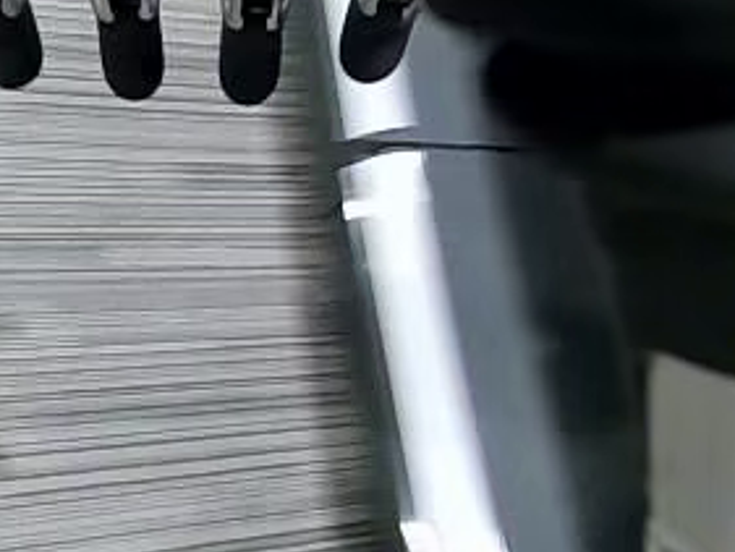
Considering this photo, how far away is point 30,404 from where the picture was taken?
559mm

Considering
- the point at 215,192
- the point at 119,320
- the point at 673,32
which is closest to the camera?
the point at 673,32

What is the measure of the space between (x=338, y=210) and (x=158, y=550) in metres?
0.322

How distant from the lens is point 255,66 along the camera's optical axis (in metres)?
0.188

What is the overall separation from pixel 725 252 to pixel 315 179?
0.687 meters

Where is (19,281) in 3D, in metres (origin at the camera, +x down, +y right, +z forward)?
(0.004, -0.258, 0.581)

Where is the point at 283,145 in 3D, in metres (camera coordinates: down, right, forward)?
(-0.118, -0.074, 0.728)

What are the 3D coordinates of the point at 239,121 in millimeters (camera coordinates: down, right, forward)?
(-137, -112, 714)

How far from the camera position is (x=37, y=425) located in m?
0.557

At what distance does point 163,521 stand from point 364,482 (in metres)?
0.168

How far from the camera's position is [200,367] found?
628 millimetres

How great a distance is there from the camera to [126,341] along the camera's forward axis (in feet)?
1.991

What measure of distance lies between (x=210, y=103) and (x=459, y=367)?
1.077 ft

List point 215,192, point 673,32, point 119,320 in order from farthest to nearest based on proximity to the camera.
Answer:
point 215,192 → point 119,320 → point 673,32

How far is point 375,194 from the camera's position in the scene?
1.893 ft

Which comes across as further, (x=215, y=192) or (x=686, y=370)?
(x=215, y=192)

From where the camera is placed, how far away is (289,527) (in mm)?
624

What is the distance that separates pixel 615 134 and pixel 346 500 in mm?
629

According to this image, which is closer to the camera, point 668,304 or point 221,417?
point 668,304

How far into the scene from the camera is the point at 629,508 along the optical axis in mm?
579

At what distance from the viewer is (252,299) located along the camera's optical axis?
66.7 cm

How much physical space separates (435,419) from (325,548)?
0.169m

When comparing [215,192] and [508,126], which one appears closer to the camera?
[508,126]
